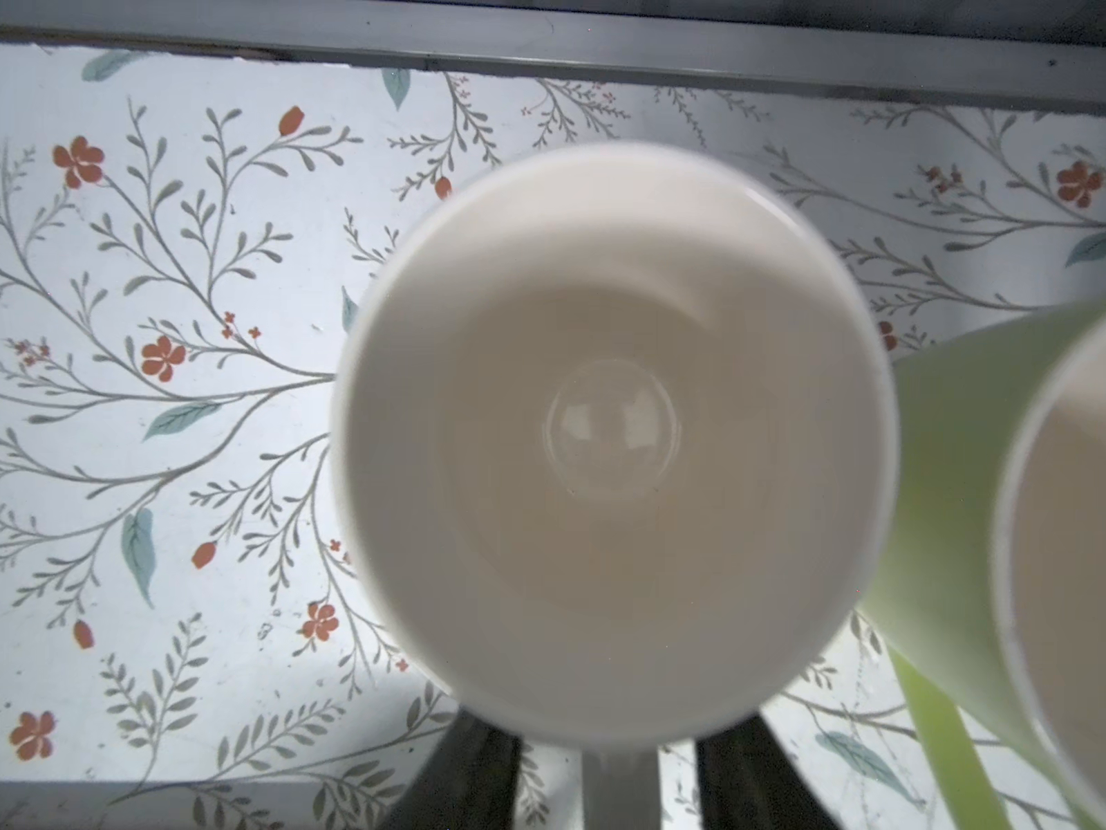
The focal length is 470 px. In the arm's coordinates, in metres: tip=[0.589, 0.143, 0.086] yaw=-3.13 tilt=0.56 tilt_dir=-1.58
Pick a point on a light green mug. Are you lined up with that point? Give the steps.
Light green mug: at (960, 467)
Going straight down, the gripper lands at: (616, 672)
Offset right in the image ≈ 0.054 m
Offset up in the image ≈ 0.039 m
Image right, in the arm's axes = (cos(yaw), sin(yaw)) = (cos(-3.13), sin(-3.13)) = (-1.000, -0.012)
Image up, in the arm's axes = (-sin(yaw), cos(yaw)) = (0.012, -1.000)
Move = offset right · image right + offset up · image up = 0.054 · (-1.000, -0.012) + 0.039 · (0.012, -1.000) = (-0.054, -0.040) m
Goal = tip + move = (0.589, 0.143) + (-0.054, -0.040) = (0.535, 0.103) m
Length of the move = √((-0.054)² + (-0.040)²) = 0.067 m
Lined up (within 0.02 m)? 0.067 ≥ 0.02, so no
